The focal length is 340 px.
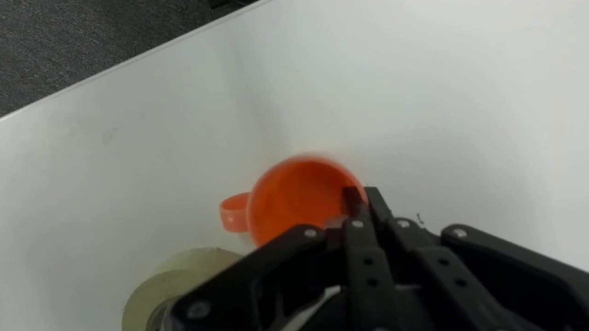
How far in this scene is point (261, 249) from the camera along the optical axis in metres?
0.113

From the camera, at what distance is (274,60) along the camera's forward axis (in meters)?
0.179

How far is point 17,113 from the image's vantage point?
0.727 feet

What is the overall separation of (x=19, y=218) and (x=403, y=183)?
26.5 cm

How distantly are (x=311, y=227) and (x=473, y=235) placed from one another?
5.6cm

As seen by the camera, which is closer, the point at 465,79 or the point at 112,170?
the point at 465,79

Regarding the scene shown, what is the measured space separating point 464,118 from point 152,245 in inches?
8.01

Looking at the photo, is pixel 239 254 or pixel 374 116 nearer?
pixel 374 116

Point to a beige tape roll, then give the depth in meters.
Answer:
(160, 285), 0.203 meters

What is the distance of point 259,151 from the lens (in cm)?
19.5

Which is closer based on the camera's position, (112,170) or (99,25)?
(112,170)

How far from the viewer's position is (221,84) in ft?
0.618

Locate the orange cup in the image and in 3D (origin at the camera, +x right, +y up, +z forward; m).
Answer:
(294, 197), at (0.000, -0.018, 0.188)

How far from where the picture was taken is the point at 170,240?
0.732ft

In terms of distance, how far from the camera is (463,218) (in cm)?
18.3

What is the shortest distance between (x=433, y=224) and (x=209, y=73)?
0.489 feet

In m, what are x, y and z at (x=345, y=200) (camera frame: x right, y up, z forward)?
(0.024, -0.016, 0.157)

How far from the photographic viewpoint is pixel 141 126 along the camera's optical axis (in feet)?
0.673

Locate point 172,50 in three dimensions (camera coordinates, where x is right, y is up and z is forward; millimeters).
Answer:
(-67, 63, 188)
